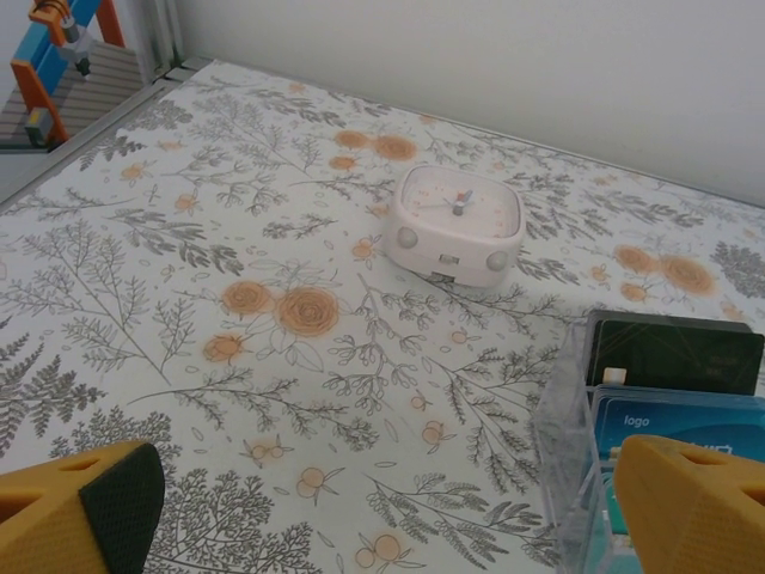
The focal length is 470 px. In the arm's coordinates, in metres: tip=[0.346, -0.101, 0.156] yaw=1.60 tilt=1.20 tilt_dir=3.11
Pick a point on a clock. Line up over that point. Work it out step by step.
Clock: pixel (454, 226)
Spot straight below the gripper: below the image
Gap right in the image ≈ 0.062 m
Gap up in the image ≈ 0.202 m
Image right, in the arm's axes = (cos(yaw), sin(yaw)) = (cos(1.60), sin(1.60)) = (-0.029, 1.000)
Image up, in the arm's axes = (-sin(yaw), cos(yaw)) = (-1.000, -0.029)
Move = gap right × image right + gap up × image up = 0.062 × (-0.029, 1.000) + 0.202 × (-1.000, -0.029) = (-0.204, 0.056) m
Target = tip + move = (0.346, -0.101) + (-0.204, 0.056) = (0.142, -0.045) m
Length of the move = √((-0.204)² + 0.056²) = 0.212 m
Already lined up (within 0.02 m)? 0.212 ≥ 0.02, so no
